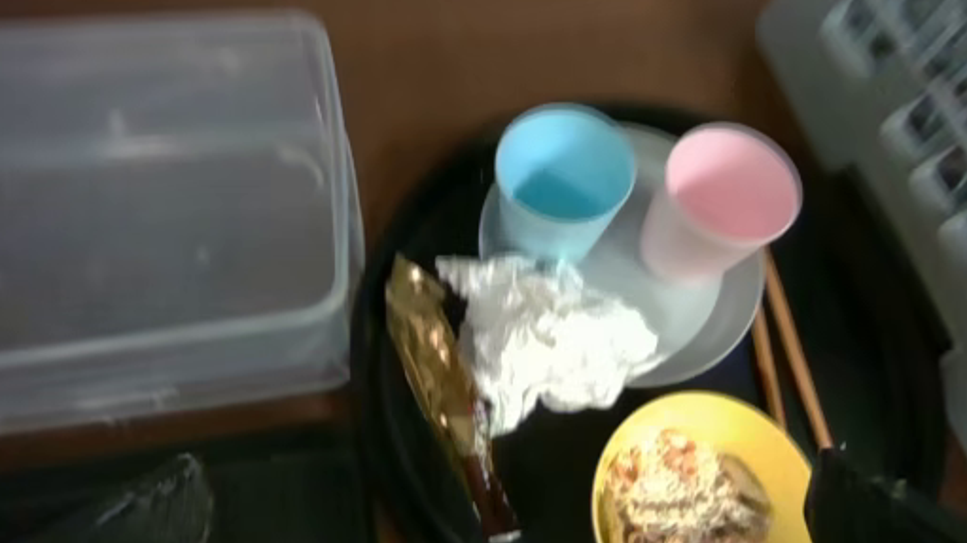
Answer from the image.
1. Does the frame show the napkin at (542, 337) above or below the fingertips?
above
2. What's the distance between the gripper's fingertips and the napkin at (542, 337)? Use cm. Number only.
24.2
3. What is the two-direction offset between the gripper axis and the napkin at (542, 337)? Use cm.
1.5 right, 11.0 down
